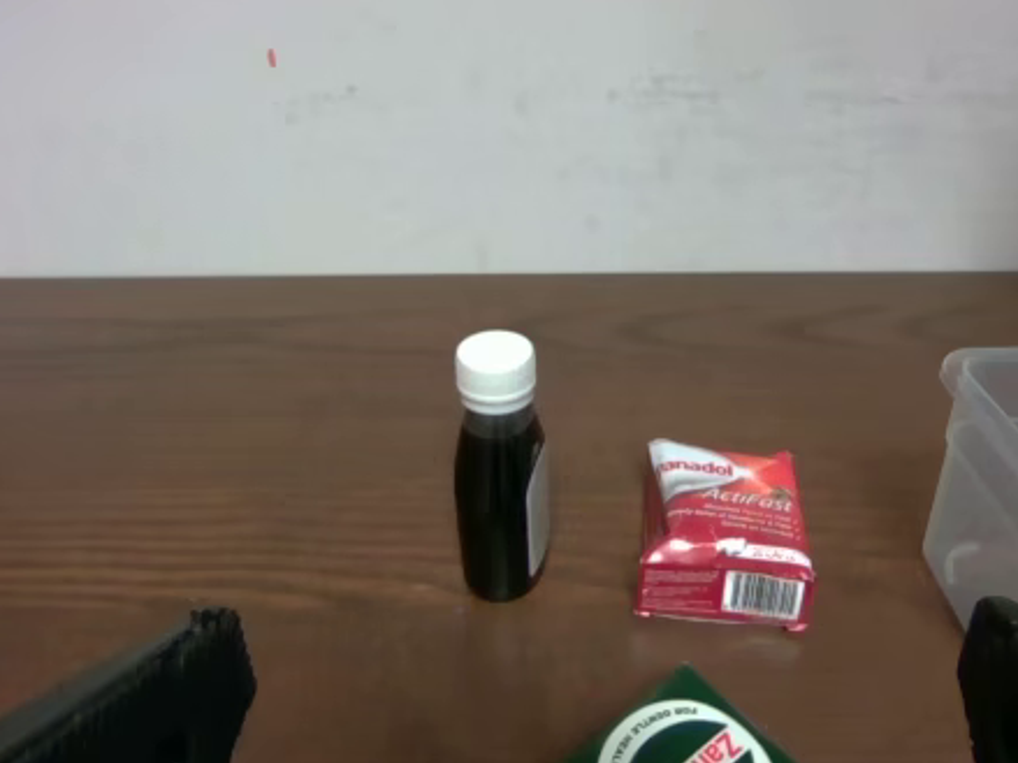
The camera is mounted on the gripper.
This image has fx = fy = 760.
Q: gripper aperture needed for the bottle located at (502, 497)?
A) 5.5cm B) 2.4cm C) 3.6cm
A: C
